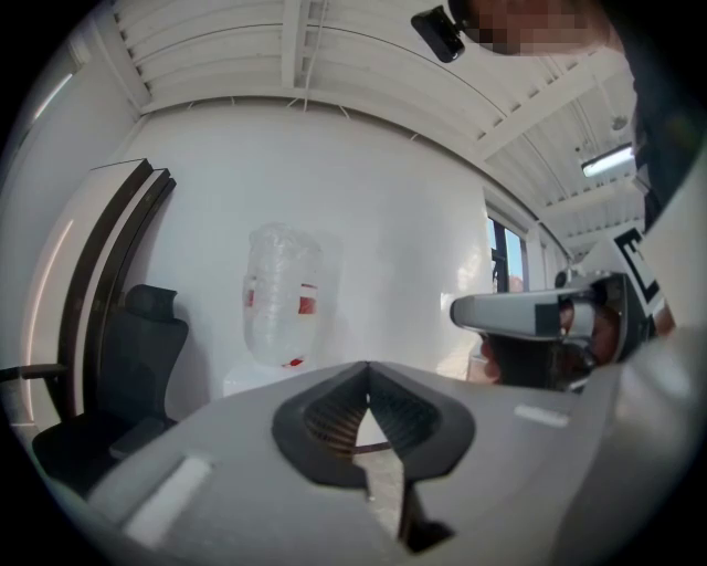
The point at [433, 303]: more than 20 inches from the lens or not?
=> yes
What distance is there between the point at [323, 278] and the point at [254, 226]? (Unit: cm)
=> 51.3 centimeters
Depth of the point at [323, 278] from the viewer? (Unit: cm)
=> Close to 92.2 centimeters.
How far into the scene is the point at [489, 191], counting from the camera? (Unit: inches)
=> 61.6 inches, roughly.
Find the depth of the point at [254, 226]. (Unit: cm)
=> Roughly 86.0 centimeters from the viewpoint.
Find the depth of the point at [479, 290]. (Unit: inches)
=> Around 50.5 inches.
